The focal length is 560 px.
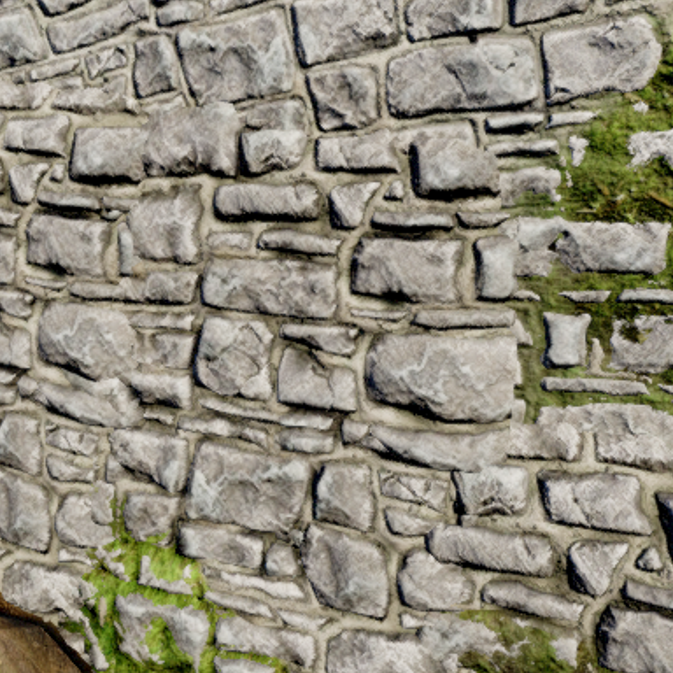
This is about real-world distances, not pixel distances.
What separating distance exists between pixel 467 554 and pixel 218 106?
136 inches

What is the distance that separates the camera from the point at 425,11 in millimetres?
3332

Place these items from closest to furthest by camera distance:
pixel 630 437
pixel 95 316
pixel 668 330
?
pixel 668 330, pixel 630 437, pixel 95 316

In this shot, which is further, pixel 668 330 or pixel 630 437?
pixel 630 437

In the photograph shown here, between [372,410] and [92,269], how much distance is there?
2.33m

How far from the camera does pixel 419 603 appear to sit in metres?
3.99

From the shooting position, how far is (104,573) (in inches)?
179

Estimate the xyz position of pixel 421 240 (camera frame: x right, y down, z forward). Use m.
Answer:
(0.50, -0.61, 3.61)

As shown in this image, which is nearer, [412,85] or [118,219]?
[412,85]

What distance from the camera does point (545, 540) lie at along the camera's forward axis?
12.5ft

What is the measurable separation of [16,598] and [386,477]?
343 centimetres

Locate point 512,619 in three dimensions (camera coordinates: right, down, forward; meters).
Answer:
(1.07, 1.79, 3.96)

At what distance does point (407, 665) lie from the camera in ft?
13.3

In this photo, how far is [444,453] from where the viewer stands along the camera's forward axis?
3825mm

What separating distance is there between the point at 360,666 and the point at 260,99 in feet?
13.1

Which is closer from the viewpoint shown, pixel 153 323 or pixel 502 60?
pixel 502 60

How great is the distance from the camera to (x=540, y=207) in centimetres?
353

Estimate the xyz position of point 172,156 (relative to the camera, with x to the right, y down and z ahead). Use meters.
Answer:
(-1.19, -1.30, 3.82)

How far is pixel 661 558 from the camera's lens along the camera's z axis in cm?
369

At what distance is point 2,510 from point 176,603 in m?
1.74

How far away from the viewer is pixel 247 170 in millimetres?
3751

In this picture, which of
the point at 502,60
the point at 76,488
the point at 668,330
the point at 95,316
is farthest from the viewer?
the point at 76,488

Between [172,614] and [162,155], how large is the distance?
11.5 ft
